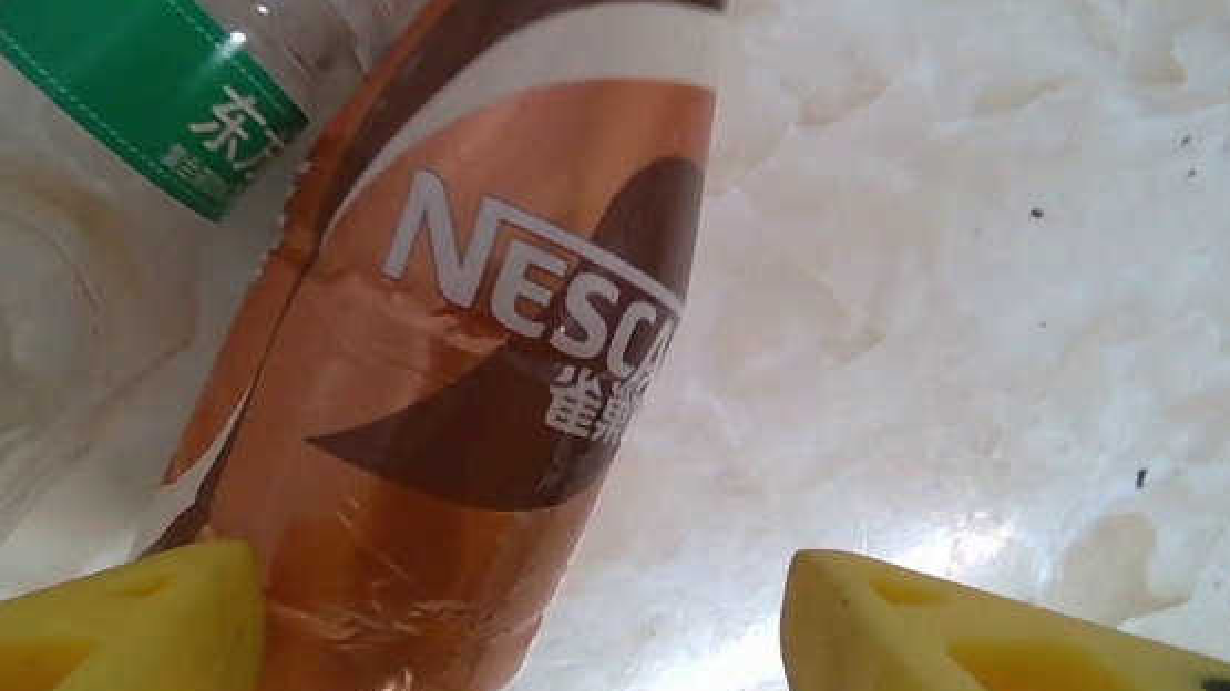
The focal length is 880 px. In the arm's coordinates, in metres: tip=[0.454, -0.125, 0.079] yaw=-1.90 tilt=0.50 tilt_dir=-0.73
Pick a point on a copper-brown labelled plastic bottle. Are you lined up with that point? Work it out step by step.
Copper-brown labelled plastic bottle: at (490, 375)
Going straight down, the gripper lands at: (523, 586)
Offset right in the picture: about -0.004 m
Offset up in the picture: about 0.023 m
Picture right, in the arm's axes = (cos(yaw), sin(yaw)) = (cos(-1.90), sin(-1.90)) = (-0.323, -0.946)
Picture up, in the arm's axes = (-sin(yaw), cos(yaw)) = (0.946, -0.323)
Move = offset right * picture right + offset up * picture up = -0.004 * (-0.323, -0.946) + 0.023 * (0.946, -0.323) = (0.023, -0.004) m
Goal = tip + move = (0.454, -0.125) + (0.023, -0.004) = (0.477, -0.129) m
Length of the move = sqrt(0.023^2 + (-0.004)^2) = 0.023 m
Lined up (within 0.02 m)? 0.023 >= 0.02, so no
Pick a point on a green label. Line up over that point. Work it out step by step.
Green label: at (156, 65)
Going straight down, the gripper lands at: (523, 586)
Offset right in the picture: about -0.040 m
Offset up in the picture: about 0.057 m
Picture right, in the arm's axes = (cos(yaw), sin(yaw)) = (cos(-1.90), sin(-1.90)) = (-0.323, -0.946)
Picture up, in the arm's axes = (-sin(yaw), cos(yaw)) = (0.946, -0.323)
Move = offset right * picture right + offset up * picture up = -0.040 * (-0.323, -0.946) + 0.057 * (0.946, -0.323) = (0.067, 0.019) m
Goal = tip + move = (0.454, -0.125) + (0.067, 0.019) = (0.521, -0.106) m
Length of the move = sqrt(0.067^2 + 0.019^2) = 0.070 m
Lined up before the move (within 0.02 m)? 0.070 >= 0.02, so no
